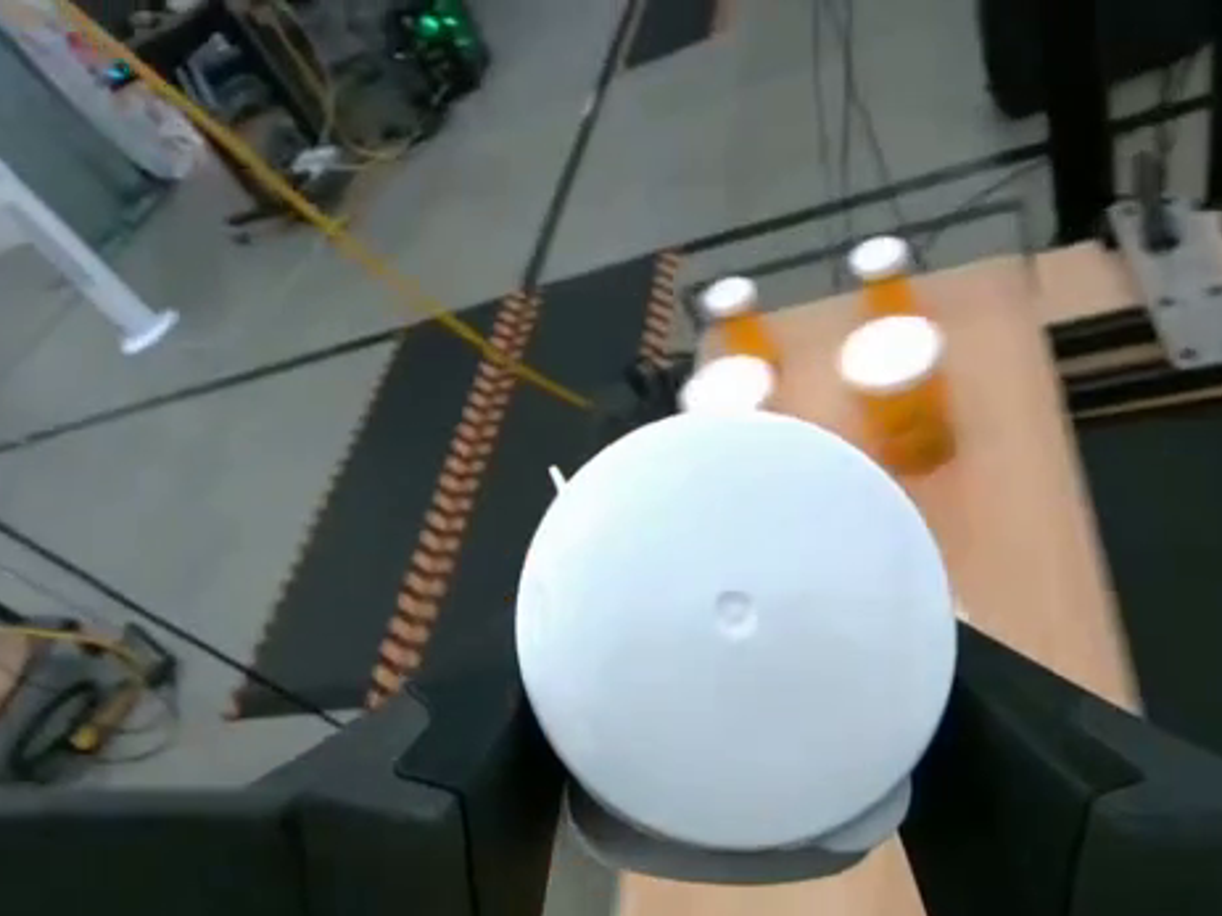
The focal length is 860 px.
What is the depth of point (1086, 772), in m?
0.06
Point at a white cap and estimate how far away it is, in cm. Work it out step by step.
Pixel: (890, 352)
Edges: (837, 353), (940, 353)
Size in the image = 940 − 837 = 103 px
Physical size ≈ 4.6 cm
Depth = focal length × physical size / size in the image = 860 × 4.6 / 103 = 38.4 cm
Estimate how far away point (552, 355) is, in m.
2.50
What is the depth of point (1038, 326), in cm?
44.3
